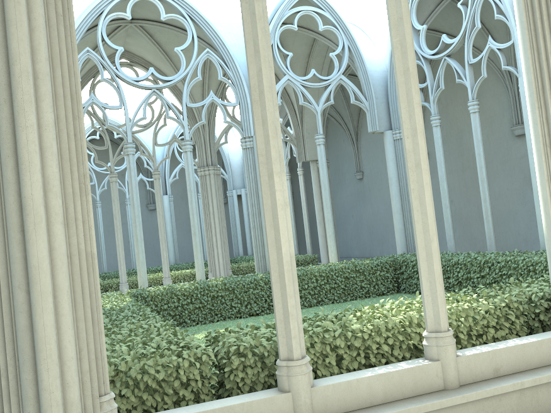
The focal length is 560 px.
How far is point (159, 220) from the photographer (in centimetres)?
1680

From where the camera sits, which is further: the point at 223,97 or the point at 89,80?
the point at 223,97

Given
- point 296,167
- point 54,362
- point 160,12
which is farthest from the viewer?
point 296,167

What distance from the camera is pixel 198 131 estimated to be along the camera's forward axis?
17431 millimetres

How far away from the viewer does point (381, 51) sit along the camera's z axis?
1523 centimetres

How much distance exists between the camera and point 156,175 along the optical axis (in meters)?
16.8

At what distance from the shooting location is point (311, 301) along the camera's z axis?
40.2 ft

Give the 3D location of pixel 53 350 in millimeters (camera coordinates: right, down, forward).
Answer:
(-1316, 852, 3262)

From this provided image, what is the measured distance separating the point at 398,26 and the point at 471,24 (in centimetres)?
800

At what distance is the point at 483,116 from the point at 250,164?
27.7ft

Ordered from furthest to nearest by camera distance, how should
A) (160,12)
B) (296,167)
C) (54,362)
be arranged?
1. (296,167)
2. (160,12)
3. (54,362)

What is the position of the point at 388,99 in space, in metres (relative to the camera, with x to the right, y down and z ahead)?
(2.91, -2.76, 14.48)

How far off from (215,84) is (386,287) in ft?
27.3

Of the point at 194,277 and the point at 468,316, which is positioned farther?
the point at 194,277

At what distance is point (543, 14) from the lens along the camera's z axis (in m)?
5.11

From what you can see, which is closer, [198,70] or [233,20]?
[198,70]

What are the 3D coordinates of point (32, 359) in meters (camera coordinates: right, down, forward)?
(-1.45, 0.91, 3.29)

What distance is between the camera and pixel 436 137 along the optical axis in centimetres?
1299

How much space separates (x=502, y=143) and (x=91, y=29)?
1191 centimetres

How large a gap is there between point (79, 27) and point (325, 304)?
26.3 ft

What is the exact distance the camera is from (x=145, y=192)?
29212mm

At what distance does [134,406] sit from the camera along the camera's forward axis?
403 cm

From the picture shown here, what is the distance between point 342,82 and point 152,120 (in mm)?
6216
